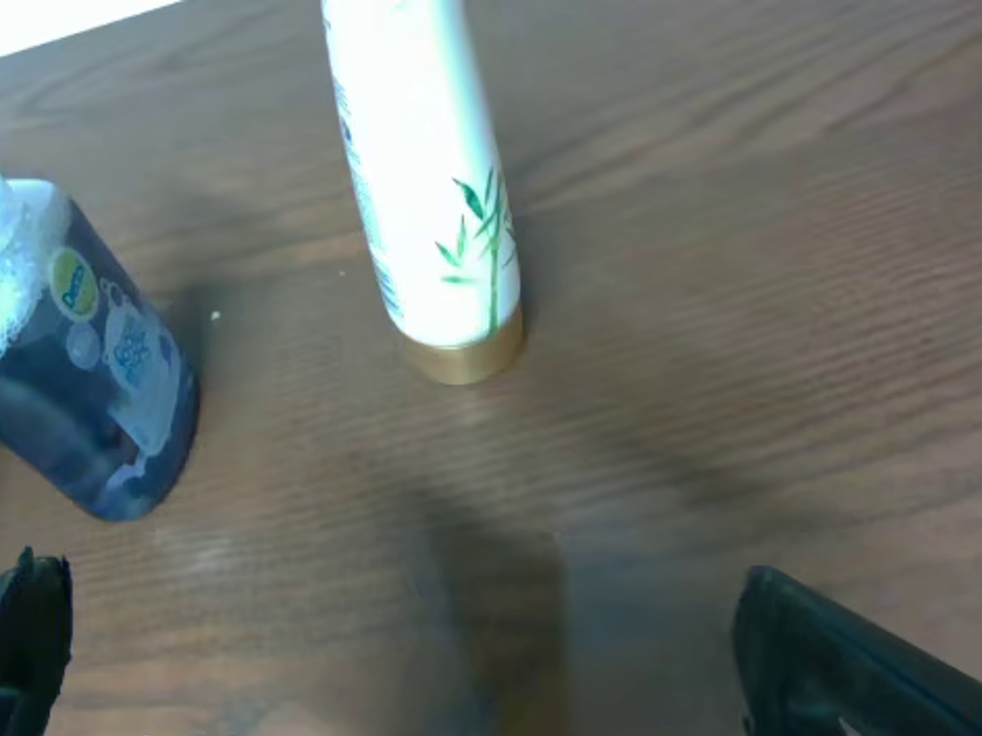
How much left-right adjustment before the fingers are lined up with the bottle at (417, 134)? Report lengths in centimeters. Right 0.4 centimeters.
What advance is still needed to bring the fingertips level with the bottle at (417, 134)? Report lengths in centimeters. 11.0 centimeters.
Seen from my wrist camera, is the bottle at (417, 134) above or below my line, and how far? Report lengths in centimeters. Up 5.5 centimeters.
